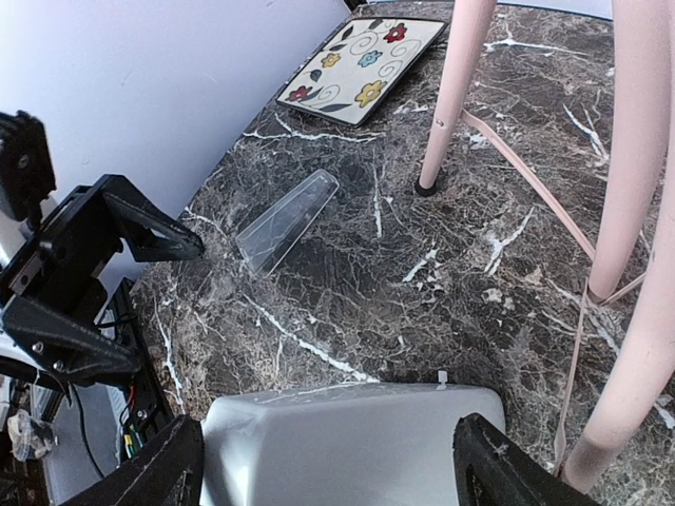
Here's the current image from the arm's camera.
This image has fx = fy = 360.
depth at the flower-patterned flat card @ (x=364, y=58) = 47 centimeters
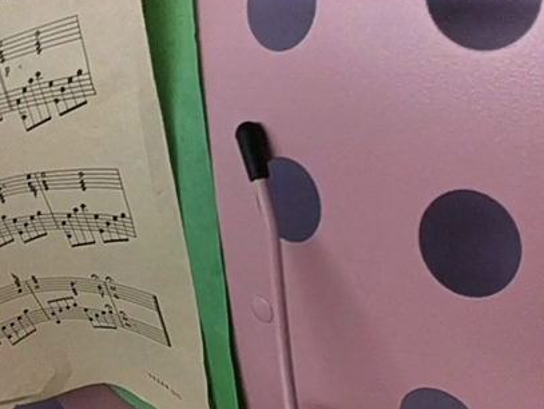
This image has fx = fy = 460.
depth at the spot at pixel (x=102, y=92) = 12 centimeters
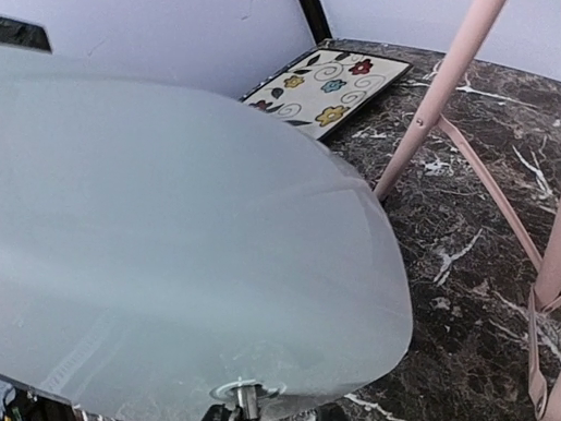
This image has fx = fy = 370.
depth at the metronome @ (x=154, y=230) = 7 centimeters
